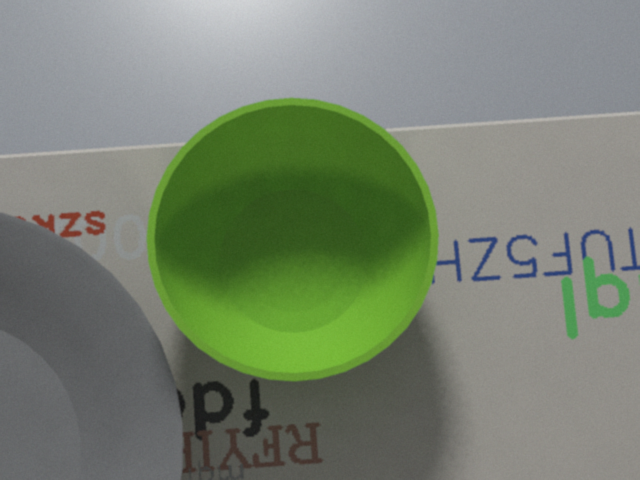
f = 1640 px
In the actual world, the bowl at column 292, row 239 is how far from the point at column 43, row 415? 0.121 meters
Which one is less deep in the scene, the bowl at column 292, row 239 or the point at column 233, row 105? the bowl at column 292, row 239
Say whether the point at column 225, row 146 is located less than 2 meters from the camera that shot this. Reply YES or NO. YES
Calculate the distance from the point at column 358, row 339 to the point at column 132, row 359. 0.088 meters
